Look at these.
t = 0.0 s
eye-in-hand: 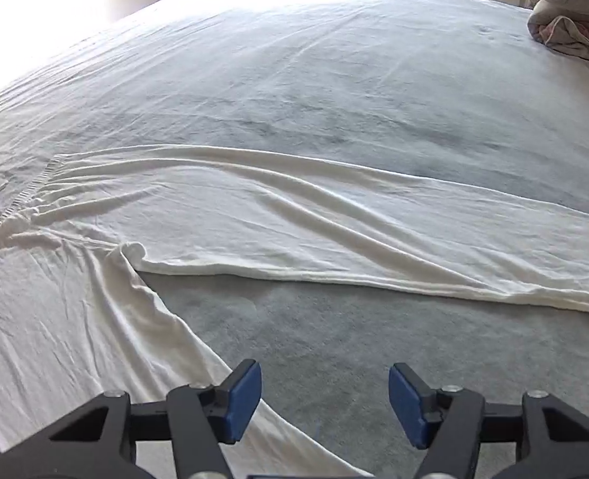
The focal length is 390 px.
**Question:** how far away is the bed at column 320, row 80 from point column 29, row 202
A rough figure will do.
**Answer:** 425 millimetres

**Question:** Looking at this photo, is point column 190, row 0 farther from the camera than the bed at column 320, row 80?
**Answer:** Yes

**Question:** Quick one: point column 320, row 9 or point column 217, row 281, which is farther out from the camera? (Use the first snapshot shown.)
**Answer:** Point column 320, row 9

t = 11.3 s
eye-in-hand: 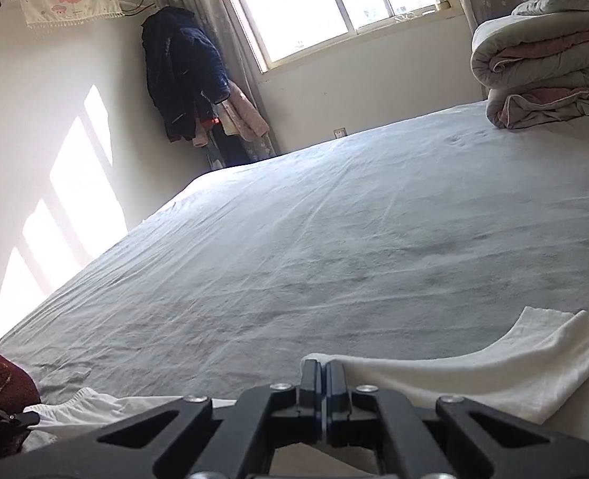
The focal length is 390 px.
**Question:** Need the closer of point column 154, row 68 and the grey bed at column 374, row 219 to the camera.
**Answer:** The grey bed at column 374, row 219

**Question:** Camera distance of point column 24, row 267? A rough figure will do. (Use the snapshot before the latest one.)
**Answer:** 322 millimetres

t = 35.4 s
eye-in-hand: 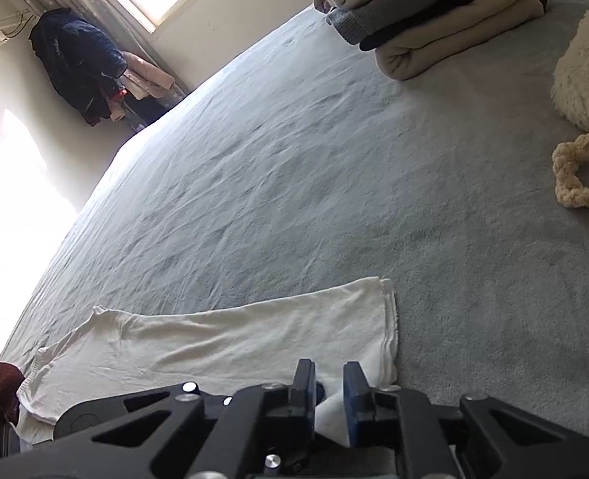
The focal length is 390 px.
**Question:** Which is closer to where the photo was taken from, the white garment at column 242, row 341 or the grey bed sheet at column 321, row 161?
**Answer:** The white garment

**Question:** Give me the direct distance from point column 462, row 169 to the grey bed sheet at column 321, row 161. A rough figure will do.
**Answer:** 171 millimetres

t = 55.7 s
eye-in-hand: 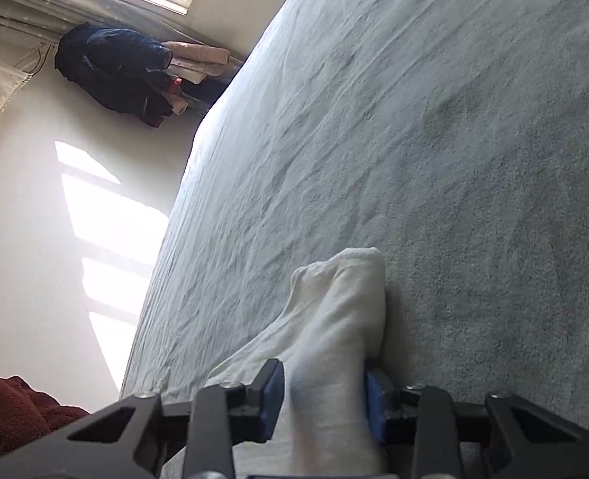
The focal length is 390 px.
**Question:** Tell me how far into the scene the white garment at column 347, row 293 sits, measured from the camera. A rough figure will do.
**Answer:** 149 millimetres

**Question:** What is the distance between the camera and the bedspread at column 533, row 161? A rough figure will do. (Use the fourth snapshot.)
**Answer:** 116 millimetres

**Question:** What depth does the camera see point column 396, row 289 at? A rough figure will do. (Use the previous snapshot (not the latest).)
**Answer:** 215 millimetres

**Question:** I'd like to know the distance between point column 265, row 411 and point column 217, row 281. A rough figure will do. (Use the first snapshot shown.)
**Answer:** 113 millimetres

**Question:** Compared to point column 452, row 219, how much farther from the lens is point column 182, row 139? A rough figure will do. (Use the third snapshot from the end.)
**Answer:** 2273 millimetres

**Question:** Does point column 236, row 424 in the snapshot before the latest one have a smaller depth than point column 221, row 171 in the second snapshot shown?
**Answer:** Yes

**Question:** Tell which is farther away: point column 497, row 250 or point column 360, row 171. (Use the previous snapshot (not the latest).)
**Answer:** Point column 360, row 171

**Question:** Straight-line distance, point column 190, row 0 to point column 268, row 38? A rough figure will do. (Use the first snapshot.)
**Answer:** 856 millimetres

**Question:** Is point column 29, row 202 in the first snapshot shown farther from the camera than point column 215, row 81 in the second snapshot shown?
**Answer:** No

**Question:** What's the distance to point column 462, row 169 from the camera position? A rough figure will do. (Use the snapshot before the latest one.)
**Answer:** 240 millimetres

